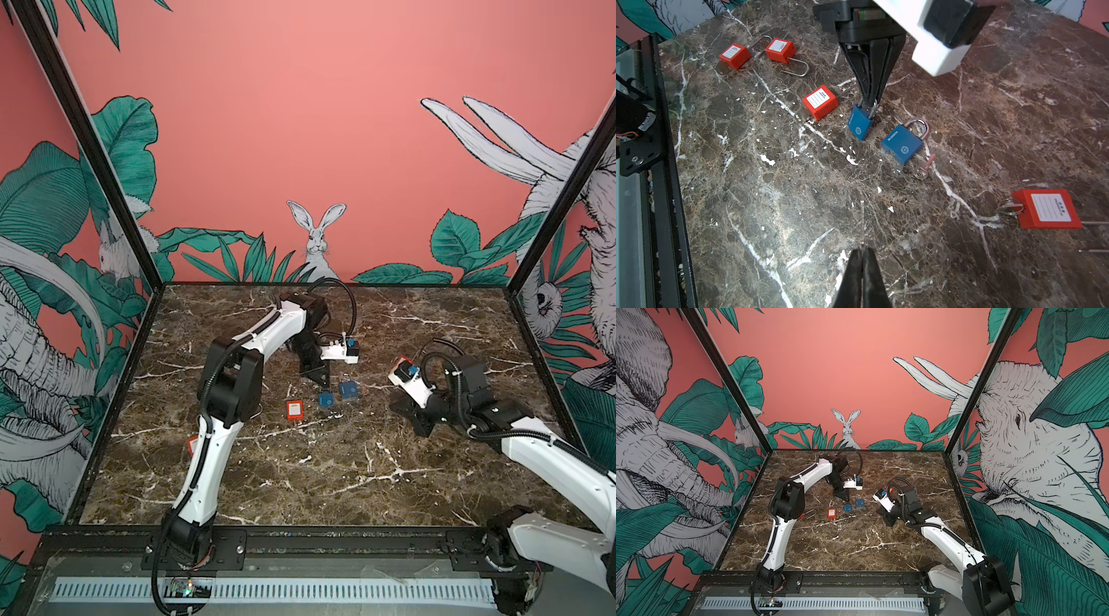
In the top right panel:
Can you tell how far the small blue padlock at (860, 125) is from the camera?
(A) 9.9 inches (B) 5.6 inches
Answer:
A
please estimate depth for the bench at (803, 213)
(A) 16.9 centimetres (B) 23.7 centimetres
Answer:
B
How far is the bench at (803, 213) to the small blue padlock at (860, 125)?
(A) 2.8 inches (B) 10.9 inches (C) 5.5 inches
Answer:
C
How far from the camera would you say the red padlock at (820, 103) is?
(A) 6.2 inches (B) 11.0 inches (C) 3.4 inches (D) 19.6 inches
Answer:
B
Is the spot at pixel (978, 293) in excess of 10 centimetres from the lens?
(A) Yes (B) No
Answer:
A
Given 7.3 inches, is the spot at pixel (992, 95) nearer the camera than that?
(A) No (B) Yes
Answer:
A
